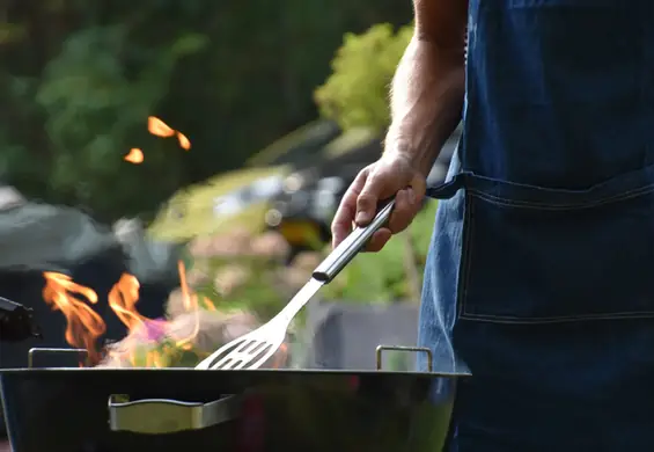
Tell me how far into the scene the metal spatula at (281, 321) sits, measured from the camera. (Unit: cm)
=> 229.9 centimetres.
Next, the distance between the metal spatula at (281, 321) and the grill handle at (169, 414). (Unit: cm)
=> 29.2 centimetres.
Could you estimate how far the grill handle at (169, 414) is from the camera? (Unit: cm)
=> 204.7 centimetres.
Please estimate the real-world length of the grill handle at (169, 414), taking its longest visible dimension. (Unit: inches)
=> 5.7 inches.
